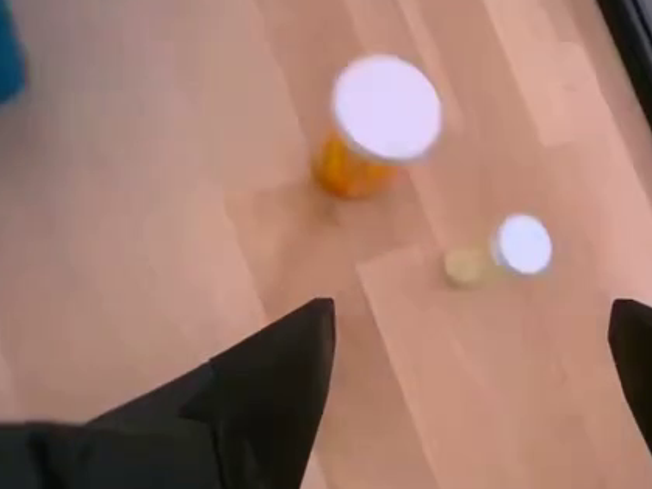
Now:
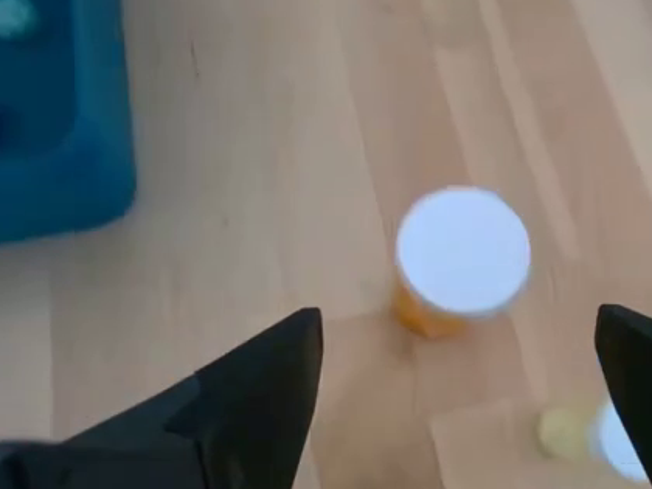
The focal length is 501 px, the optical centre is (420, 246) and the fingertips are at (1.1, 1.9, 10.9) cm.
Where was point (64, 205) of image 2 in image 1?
out of view
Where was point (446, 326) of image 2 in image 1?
[370, 181]
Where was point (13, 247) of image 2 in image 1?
out of view
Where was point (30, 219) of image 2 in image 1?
out of view
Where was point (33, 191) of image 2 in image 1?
out of view
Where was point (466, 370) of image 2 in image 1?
[382, 221]
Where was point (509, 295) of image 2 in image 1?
[426, 145]
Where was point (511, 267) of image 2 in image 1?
[426, 120]
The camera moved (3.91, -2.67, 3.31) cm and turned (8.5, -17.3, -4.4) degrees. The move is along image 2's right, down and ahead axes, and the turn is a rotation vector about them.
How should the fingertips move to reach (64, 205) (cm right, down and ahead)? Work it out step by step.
In image 1: out of view, so can't triangulate
Estimated depth ≈ 19.9 cm
Right of the camera ≈ -14.3 cm
Down from the camera ≈ -1.7 cm
From the fingertips = (right, down, depth) - fingertips = (-14.3, -1.7, 19.9) - (1.1, 1.9, 10.9) = (-15.4, -3.6, 9.0) cm
Would the fingertips close on that exact spot? no
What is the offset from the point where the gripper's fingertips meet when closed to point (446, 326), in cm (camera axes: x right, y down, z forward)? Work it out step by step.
In image 1: (370, 181)
Lens distortion: small
With the camera's turn undone = (370, 181) rotated by (-8.5, 17.3, 4.4) degrees = (525, 258)
Parallax in x = 525 - 446 = 79 px
Pixels from centre = 525 - 420 = 105 px
Depth = (focal length * move right - pixels from centre * move ahead) / parallax = (501 * 3.91 - 105 * 3.31) / 79 = (1958.91 - 347.55) / 79 = 1611.36 / 79 = 20.4 cm
Right of the camera = (x - centre x) * depth / focal length = (446 - 420) * 20.4 / 501 = 1.1 cm
Down from the camera = (y - centre y) * depth / focal length = (326 - 246) * 20.4 / 501 = 3.3 cm
From the fingertips = (right, down, depth) - fingertips = (1.1, 3.3, 20.4) - (1.1, 1.9, 10.9) = (0.0, 1.4, 9.5) cm
Would the fingertips close on that exact spot? no
